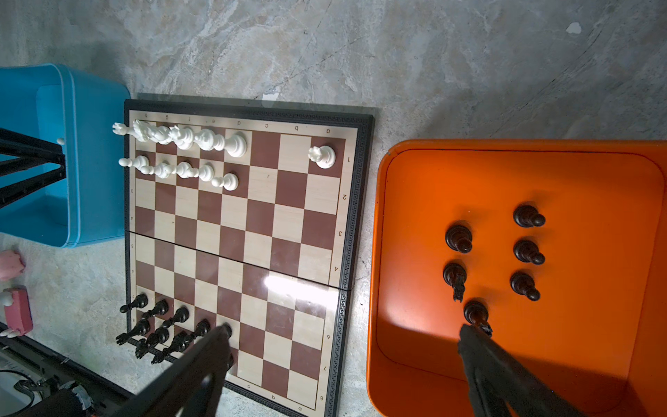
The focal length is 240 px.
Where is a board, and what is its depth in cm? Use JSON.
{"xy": [246, 255], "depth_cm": 23.9}
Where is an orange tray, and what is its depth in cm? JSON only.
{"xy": [587, 337], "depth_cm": 17.4}
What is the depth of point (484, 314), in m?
0.183
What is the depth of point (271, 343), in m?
0.240
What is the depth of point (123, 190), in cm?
28.5
